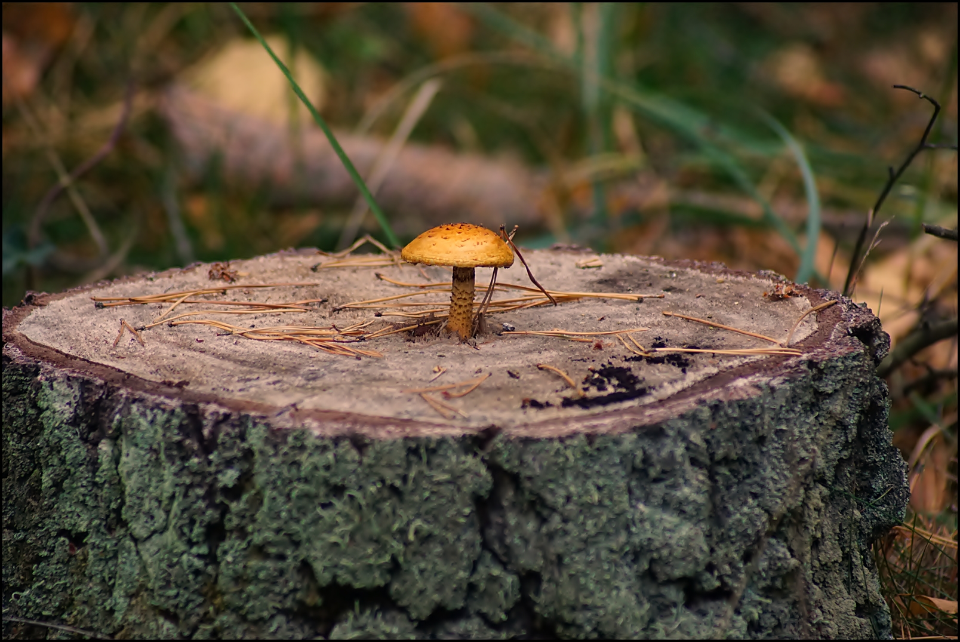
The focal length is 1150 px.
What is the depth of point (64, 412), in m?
0.38
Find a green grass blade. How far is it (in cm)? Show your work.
Location: (810, 200)
Edge pixels: (776, 119), (808, 280)
Size in pixels = sqrt((808 - 776)**2 + (280 - 119)**2) = 164 px
Physical size ~ 7.9 cm
Depth = focal length * physical size / size in pixels = 1150 * 7.9 / 164 = 55.4 cm
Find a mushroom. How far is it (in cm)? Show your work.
Location: (462, 263)
Edge pixels: (454, 223), (468, 338)
Size in pixels = sqrt((468 - 454)**2 + (338 - 223)**2) = 116 px
Physical size ~ 3.9 cm
Depth = focal length * physical size / size in pixels = 1150 * 3.9 / 116 = 38.7 cm
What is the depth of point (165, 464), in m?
0.36
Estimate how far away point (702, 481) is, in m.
0.36
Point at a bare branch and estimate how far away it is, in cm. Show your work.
Location: (889, 184)
Edge pixels: (843, 292), (931, 98)
Size in pixels = sqrt((931 - 843)**2 + (292 - 98)**2) = 213 px
Physical size ~ 9.3 cm
Depth = focal length * physical size / size in pixels = 1150 * 9.3 / 213 = 50.2 cm
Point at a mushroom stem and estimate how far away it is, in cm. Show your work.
Location: (462, 303)
Edge pixels: (460, 339), (462, 268)
Size in pixels = sqrt((462 - 460)**2 + (339 - 268)**2) = 71 px
Physical size ~ 2.5 cm
Depth = focal length * physical size / size in pixels = 1150 * 2.5 / 71 = 40.5 cm
